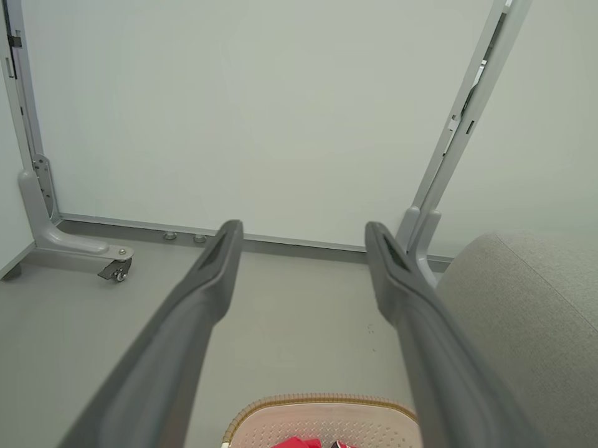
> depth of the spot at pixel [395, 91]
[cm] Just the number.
69.9
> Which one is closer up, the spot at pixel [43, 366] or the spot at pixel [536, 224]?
spot at pixel [43, 366]
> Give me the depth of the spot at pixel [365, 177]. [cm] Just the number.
80.4
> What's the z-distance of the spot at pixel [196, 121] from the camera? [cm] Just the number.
68.6
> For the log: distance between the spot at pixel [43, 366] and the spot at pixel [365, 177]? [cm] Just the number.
79.5
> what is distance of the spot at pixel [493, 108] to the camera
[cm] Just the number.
73.8
